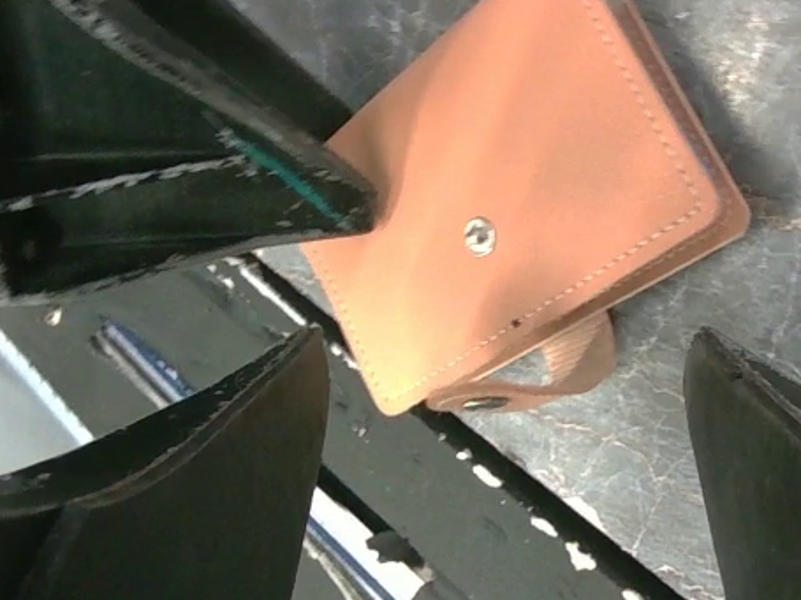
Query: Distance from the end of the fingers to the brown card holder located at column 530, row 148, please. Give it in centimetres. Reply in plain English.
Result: Measured from the fingertips, the brown card holder located at column 530, row 148 is 4.3 cm away.
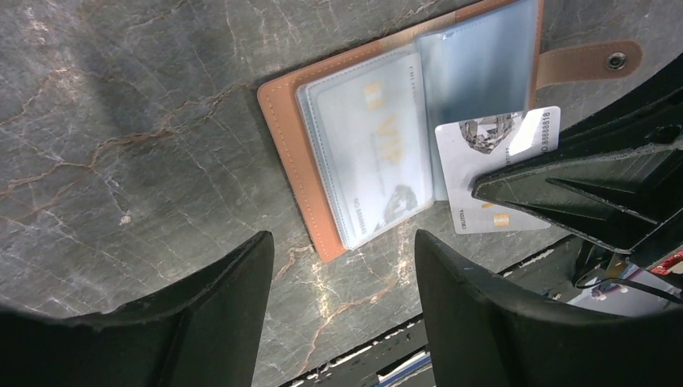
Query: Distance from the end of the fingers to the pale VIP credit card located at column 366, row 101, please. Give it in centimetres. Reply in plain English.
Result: Measured from the fingertips, the pale VIP credit card located at column 366, row 101 is 6.2 cm away.
